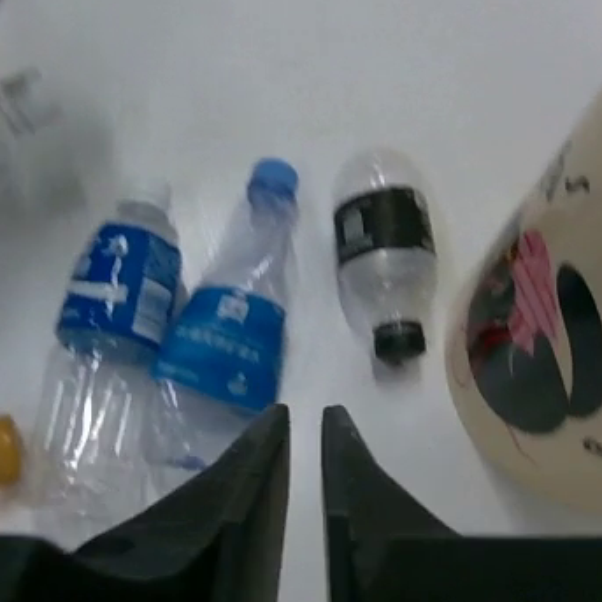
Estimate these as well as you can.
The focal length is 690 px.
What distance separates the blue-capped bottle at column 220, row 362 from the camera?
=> 38.7cm
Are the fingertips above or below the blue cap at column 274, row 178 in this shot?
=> below
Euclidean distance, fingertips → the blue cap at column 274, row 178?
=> 32.6cm
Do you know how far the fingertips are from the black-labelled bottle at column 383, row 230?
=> 28.5cm
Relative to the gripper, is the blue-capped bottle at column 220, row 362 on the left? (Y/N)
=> Y
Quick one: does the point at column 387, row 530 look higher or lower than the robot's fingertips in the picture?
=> lower
